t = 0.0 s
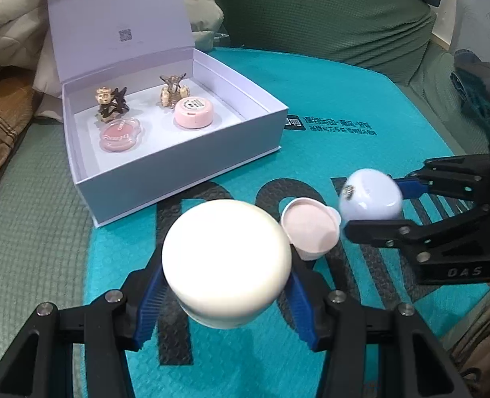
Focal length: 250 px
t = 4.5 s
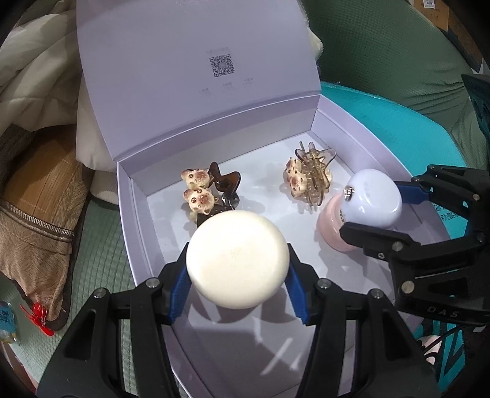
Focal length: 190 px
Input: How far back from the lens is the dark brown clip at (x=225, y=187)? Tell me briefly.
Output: 5.6 inches.
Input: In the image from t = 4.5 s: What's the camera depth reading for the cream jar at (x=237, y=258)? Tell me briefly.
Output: Depth: 3.4 inches.
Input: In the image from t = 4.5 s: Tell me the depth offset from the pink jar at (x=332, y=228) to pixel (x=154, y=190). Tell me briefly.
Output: It's 1.6 inches deeper.
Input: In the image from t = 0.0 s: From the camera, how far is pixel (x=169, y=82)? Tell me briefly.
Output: The depth is 11.5 inches.
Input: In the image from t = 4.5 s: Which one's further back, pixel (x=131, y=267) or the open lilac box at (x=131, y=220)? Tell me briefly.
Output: That would be the open lilac box at (x=131, y=220).
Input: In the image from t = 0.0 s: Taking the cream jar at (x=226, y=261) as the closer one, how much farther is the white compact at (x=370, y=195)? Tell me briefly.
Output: Approximately 2.7 inches.
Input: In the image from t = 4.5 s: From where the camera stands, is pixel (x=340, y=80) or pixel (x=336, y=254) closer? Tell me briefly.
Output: Pixel (x=336, y=254), it seems.
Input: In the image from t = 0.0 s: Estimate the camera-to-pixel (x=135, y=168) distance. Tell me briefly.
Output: The camera is 7.0 inches from pixel (x=135, y=168).
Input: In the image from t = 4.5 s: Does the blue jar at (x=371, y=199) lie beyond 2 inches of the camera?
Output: yes
